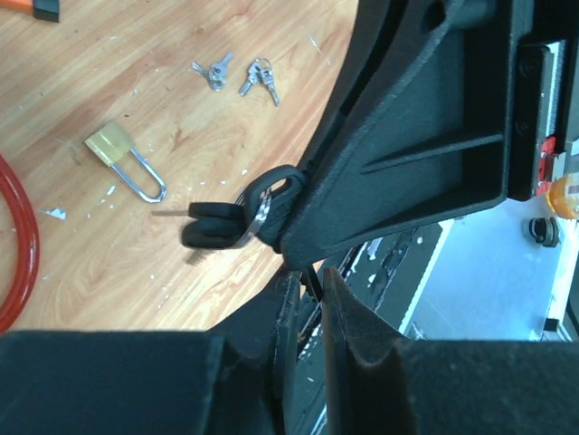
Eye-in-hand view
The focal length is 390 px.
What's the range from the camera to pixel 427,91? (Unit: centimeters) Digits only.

11.9

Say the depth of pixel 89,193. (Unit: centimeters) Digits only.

31.6

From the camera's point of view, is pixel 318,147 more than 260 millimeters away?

no

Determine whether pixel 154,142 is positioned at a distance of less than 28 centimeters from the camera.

no

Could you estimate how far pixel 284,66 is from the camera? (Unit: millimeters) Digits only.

438

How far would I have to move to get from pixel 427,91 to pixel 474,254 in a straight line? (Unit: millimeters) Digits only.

592

